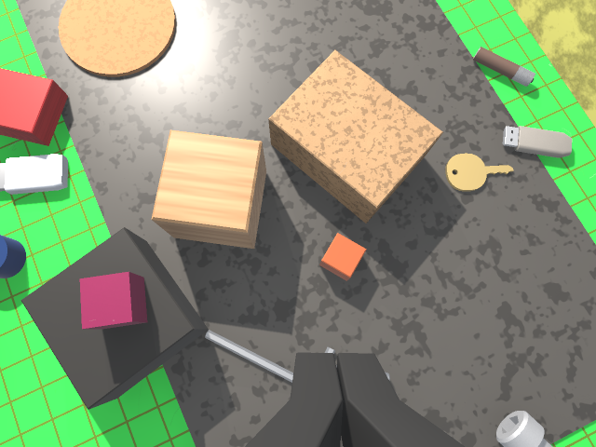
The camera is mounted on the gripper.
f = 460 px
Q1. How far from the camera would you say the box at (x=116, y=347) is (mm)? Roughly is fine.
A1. 258

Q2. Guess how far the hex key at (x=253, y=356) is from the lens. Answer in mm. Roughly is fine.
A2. 299

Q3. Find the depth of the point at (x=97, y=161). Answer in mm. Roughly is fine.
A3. 333

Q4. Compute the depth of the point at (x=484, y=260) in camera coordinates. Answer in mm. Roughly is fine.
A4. 321

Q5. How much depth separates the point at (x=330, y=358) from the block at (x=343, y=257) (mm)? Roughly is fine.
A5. 181

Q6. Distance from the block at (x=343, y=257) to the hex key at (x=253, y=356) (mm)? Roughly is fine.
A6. 86

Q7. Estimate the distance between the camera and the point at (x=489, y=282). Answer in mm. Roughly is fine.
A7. 318

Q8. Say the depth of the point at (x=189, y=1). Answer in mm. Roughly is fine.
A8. 364

